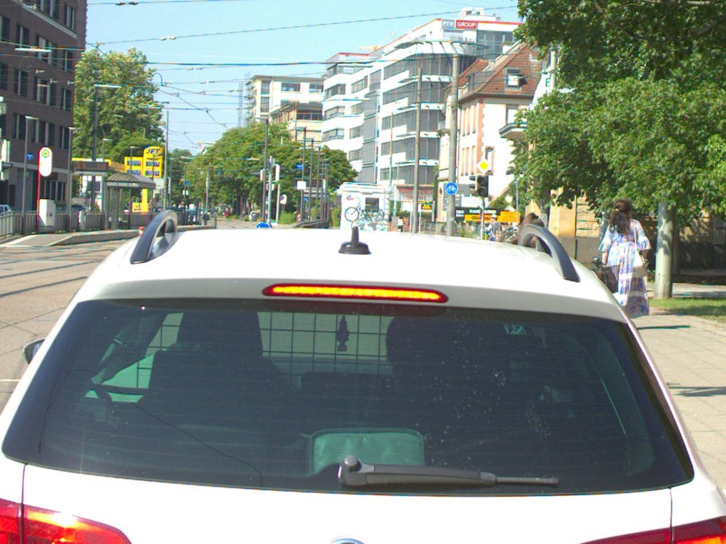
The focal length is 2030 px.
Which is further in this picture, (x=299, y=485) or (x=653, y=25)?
(x=653, y=25)

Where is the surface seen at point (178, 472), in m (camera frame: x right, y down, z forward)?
(-0.35, 0.38, 3.84)

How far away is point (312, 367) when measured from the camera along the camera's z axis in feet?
12.5

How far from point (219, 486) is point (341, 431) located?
1.27 feet

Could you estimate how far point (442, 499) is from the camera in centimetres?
369

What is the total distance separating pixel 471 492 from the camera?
3.68 m

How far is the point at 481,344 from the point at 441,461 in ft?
0.89

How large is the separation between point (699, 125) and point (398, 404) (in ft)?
116

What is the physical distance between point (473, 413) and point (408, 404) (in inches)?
4.8

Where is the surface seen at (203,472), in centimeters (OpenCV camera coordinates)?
(-29, 37, 375)

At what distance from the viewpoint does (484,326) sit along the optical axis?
12.9 ft

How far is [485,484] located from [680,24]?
85.3ft

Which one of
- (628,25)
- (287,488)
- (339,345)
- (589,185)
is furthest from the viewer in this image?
(589,185)

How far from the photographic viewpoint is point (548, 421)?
361 centimetres

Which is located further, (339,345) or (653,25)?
(653,25)

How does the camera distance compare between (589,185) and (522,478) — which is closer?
(522,478)

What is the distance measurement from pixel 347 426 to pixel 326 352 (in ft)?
0.56

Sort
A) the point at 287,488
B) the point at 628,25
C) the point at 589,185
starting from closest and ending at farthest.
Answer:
the point at 287,488
the point at 628,25
the point at 589,185

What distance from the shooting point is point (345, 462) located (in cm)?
382

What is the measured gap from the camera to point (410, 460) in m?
3.76

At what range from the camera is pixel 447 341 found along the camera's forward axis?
3.80 meters

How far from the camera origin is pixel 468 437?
3.87m

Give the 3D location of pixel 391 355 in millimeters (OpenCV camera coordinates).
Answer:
(53, 151, 3716)
